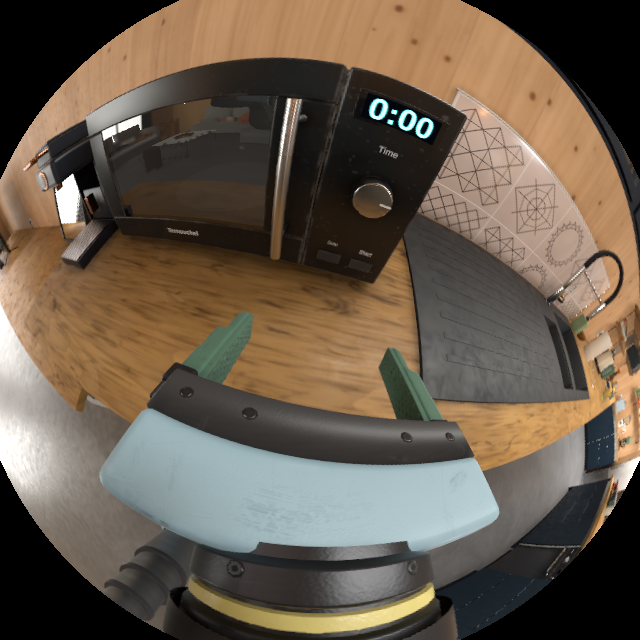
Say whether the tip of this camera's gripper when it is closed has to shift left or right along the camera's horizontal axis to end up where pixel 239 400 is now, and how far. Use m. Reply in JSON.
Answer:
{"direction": "left", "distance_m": 0.024}

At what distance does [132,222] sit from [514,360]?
0.80 m

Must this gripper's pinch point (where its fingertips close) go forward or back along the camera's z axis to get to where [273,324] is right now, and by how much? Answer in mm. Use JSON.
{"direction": "forward", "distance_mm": 104}

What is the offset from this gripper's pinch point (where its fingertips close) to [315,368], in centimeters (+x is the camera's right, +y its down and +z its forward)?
(-0.5, 3.9, 8.6)

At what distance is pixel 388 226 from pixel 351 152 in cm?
9.5

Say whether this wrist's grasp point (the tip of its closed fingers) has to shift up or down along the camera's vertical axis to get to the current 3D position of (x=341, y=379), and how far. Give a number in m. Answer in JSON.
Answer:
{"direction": "down", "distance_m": 0.053}

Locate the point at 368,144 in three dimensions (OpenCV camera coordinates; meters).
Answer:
(0.044, -0.161, 0.142)

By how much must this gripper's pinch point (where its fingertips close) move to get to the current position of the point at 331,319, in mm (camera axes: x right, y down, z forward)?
(15, -17, 125)

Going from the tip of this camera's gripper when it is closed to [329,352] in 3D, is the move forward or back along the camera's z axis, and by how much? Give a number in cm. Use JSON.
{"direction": "forward", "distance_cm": 10.0}

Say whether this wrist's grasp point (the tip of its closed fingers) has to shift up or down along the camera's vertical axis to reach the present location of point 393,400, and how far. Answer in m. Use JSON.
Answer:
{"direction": "down", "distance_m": 0.033}

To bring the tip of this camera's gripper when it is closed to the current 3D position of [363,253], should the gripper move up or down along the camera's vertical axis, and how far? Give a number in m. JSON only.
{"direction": "up", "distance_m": 0.102}

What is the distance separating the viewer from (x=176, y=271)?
10.38 inches

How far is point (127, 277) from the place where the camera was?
0.781 feet

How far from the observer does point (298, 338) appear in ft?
0.83

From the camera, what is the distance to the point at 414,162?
14.6 centimetres

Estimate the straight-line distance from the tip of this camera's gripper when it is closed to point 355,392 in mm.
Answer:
113

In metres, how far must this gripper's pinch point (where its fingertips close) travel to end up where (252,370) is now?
0.11

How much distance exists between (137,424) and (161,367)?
21.5 centimetres

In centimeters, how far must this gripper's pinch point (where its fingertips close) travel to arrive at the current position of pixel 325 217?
15.1

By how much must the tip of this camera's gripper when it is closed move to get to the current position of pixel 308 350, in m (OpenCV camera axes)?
(-0.013, 0.019, 0.096)
